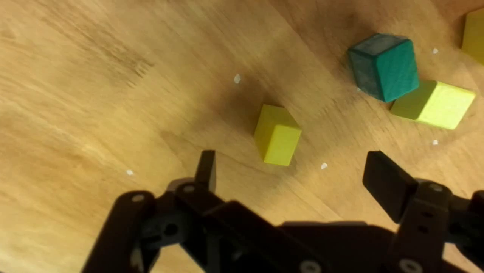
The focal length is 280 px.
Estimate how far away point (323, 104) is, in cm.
20.9
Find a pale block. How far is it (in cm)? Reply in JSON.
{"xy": [445, 104], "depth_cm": 18.8}
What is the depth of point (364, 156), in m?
0.236
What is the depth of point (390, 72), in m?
0.168
